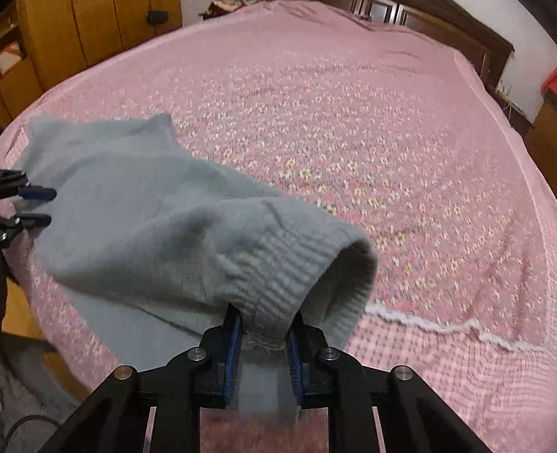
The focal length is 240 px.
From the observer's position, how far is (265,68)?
47.7 cm

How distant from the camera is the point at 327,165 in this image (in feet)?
0.923

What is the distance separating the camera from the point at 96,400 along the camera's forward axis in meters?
0.043

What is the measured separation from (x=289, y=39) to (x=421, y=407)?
955mm

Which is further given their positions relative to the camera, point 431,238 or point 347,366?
point 431,238

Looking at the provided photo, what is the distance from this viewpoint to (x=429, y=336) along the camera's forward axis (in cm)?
15.7

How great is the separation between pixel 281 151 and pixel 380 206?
0.136m

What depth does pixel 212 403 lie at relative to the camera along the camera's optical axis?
59 mm

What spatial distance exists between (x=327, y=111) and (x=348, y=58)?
396mm

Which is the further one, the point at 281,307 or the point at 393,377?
the point at 281,307

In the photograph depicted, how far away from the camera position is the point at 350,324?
0.144 meters

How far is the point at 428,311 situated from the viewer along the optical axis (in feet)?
0.560

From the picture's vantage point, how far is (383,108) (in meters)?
0.398

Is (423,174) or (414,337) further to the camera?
(423,174)

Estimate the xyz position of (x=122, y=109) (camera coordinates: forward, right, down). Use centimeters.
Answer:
(37.7, -30.6, -24.0)

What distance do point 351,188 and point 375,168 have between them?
5.6cm

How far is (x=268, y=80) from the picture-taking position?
17.14 inches

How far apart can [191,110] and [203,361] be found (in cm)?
39.6

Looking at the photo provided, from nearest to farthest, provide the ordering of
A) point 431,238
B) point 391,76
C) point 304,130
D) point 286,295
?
point 286,295 < point 431,238 < point 304,130 < point 391,76

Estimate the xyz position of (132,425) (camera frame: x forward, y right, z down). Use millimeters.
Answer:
(44, -43, 58)

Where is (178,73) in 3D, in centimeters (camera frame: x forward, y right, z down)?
(47.6, -23.6, -37.6)

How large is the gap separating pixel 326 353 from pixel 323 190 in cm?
19.8

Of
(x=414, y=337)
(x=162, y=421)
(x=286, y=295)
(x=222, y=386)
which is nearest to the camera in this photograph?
(x=162, y=421)
